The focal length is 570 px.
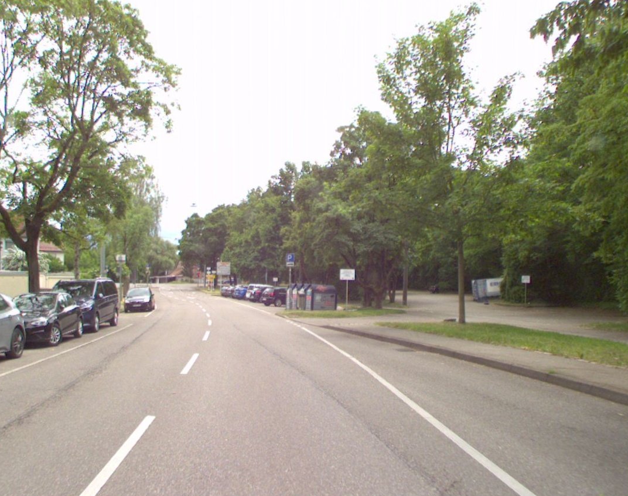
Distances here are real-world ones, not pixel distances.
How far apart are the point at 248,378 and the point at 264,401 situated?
188 centimetres

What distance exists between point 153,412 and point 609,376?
21.8 feet

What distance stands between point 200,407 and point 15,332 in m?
7.15

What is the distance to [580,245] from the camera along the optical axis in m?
36.8

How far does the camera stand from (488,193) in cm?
1692

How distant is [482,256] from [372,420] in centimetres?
4918

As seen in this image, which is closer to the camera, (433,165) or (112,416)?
(112,416)

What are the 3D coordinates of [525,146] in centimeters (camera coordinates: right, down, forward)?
(573, -275, 1665)

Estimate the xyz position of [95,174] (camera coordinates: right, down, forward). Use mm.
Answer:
(-8505, -2779, 21310)

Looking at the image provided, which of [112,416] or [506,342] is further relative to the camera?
[506,342]

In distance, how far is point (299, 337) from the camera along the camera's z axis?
16.5 m

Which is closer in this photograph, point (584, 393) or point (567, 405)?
point (567, 405)

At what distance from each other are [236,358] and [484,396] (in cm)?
551

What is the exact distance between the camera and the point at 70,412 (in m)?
6.68

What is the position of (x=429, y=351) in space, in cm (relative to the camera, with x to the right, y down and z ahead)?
(252, 232, 1302)

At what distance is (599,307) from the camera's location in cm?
3811

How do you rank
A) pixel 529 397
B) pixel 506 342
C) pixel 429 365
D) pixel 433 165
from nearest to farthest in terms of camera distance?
pixel 529 397 < pixel 429 365 < pixel 506 342 < pixel 433 165

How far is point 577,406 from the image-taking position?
736 centimetres

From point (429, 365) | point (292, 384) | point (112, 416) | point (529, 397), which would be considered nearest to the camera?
point (112, 416)

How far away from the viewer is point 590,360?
10737 millimetres

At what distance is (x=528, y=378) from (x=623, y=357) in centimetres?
301

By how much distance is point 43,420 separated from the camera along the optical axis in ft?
20.3

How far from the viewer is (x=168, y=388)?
328 inches
